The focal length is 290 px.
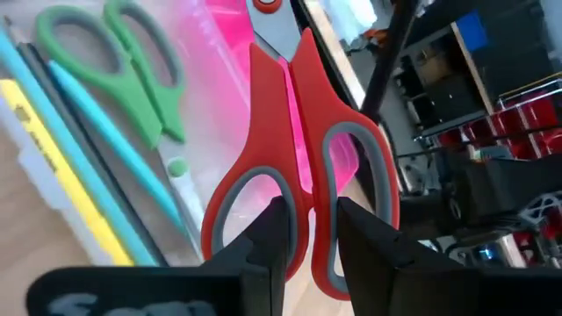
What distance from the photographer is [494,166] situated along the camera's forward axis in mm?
312

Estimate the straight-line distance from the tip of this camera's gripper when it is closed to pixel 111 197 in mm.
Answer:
100

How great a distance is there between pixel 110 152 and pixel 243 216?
99 millimetres

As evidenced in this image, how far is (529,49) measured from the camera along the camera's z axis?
3.003 metres

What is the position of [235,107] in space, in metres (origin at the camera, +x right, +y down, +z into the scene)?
(-0.039, -0.045, 0.241)

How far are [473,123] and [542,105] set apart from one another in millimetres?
648

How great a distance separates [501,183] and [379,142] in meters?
0.280

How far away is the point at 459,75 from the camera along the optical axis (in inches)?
127.89

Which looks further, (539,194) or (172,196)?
(539,194)

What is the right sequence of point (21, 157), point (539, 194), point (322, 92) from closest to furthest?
point (322, 92)
point (21, 157)
point (539, 194)

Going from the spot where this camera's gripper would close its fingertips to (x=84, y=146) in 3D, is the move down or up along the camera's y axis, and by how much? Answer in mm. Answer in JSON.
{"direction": "up", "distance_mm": 26}

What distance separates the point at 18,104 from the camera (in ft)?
0.426

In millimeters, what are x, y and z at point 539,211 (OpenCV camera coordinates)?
(271, 54, 296)

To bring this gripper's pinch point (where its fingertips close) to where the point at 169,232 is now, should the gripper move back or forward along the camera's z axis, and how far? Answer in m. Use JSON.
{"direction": "forward", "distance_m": 0.060}

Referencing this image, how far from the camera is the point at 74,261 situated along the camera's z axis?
0.133m

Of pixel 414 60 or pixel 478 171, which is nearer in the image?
pixel 478 171

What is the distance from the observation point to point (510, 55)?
3085 millimetres

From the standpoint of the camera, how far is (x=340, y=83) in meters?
0.377

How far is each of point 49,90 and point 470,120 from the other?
4.036 meters

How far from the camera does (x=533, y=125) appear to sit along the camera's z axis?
3.202 m

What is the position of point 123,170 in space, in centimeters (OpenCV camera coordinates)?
(-9.0, 0.6, 16.0)

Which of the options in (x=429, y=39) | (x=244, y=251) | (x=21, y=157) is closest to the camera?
(x=244, y=251)

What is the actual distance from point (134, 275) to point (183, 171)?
149 mm

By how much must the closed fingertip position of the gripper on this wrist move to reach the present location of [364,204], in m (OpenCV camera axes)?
(0.098, 0.040, 0.262)

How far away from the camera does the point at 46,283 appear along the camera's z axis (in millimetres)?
36

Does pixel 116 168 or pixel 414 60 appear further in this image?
pixel 414 60

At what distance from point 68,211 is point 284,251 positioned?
4.53 inches
